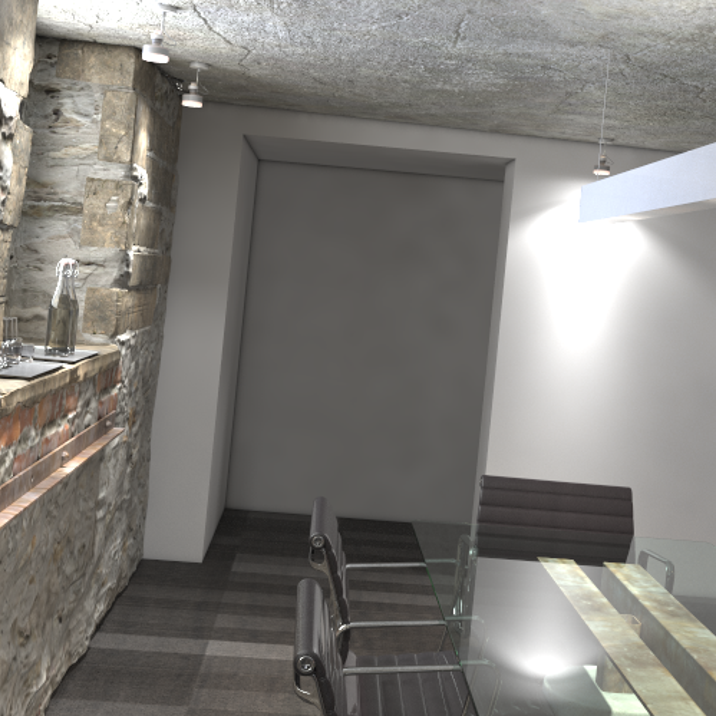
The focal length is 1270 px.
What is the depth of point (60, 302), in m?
3.88
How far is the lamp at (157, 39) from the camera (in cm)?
375.9
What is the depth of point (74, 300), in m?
3.98
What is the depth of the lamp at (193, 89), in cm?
479.7
